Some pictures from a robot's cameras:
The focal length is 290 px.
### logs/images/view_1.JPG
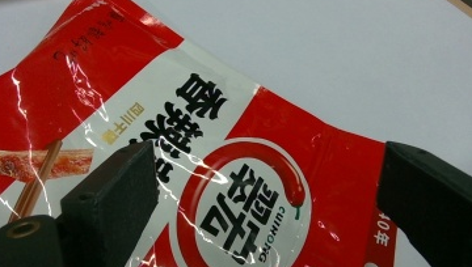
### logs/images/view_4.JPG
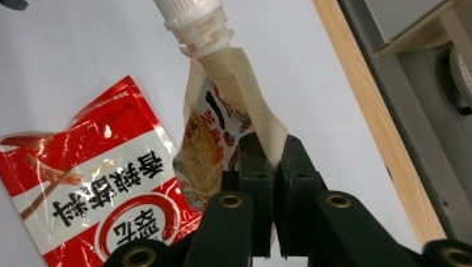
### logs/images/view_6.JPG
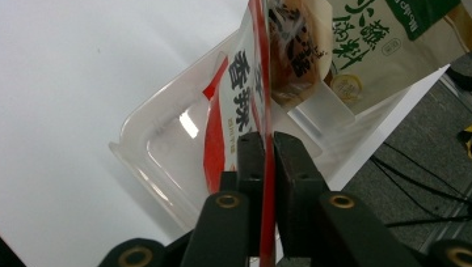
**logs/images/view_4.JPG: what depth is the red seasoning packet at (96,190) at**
about 284 millimetres

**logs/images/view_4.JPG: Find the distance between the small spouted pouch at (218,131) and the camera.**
about 127 millimetres

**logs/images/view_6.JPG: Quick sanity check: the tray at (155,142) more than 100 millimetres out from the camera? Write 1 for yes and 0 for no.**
1

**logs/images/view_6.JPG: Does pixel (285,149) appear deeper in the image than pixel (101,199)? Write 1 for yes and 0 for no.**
0

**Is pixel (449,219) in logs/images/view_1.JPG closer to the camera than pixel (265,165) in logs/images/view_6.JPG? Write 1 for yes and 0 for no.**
1

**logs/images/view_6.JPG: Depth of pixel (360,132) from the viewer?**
about 245 millimetres

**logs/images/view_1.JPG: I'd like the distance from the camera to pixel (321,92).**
about 201 millimetres

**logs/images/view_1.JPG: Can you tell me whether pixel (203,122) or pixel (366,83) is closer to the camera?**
pixel (203,122)

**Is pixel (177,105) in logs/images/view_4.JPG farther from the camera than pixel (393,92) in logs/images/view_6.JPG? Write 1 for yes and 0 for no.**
1

